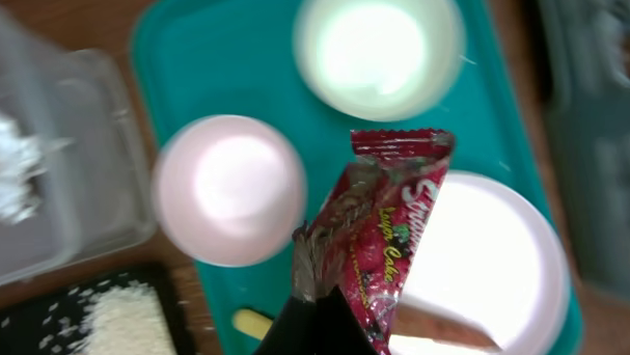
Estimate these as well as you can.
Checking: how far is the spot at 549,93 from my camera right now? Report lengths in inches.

11.1 in.

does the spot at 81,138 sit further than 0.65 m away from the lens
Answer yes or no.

No.

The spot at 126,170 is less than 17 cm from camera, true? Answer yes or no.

No.

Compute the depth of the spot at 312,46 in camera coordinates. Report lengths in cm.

26.1 cm.

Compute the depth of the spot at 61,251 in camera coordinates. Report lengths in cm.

22.3 cm.

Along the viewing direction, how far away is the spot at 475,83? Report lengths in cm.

29.1 cm.

